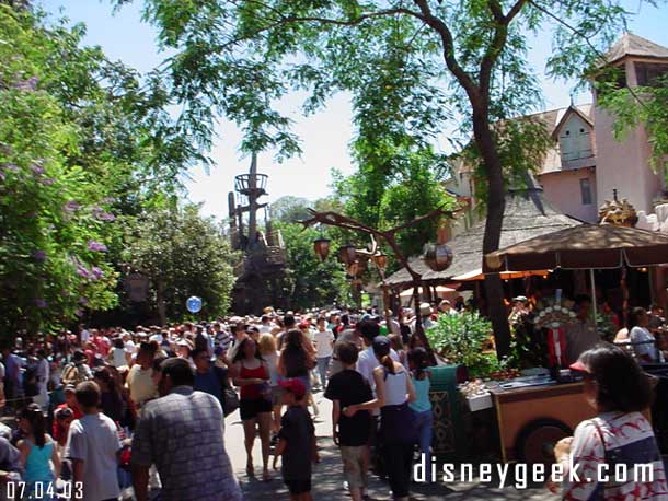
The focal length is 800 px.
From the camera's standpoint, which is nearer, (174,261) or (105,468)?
(105,468)

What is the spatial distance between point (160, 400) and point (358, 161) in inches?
431

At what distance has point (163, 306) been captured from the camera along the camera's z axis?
3794 centimetres

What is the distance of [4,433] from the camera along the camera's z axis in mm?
5328

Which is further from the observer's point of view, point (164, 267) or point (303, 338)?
point (164, 267)

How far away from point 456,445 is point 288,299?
158ft

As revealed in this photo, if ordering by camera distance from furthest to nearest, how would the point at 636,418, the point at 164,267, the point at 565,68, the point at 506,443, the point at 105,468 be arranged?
the point at 164,267 > the point at 565,68 > the point at 506,443 > the point at 105,468 > the point at 636,418

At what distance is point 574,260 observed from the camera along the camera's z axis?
9.95 metres

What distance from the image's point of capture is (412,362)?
846cm

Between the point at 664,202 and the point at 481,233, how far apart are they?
26.1 ft

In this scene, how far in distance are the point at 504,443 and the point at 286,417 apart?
2.92m

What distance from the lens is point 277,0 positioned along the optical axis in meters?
13.2

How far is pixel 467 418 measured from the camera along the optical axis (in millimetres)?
9500

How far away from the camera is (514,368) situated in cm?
1101

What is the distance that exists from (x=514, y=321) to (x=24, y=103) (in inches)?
351

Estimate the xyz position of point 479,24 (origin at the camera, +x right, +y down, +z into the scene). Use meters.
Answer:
(2.32, -3.62, 12.74)

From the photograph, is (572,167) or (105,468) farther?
(572,167)

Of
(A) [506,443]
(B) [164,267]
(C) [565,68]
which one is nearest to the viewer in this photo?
(A) [506,443]

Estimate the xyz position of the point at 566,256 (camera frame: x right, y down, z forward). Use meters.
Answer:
(2.92, 0.08, 9.98)

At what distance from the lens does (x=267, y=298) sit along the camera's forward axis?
2158 inches

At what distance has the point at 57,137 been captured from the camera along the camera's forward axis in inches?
586

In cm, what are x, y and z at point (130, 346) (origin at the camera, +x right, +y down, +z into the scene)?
(-461, 218, 1809)

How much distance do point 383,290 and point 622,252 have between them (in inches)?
221
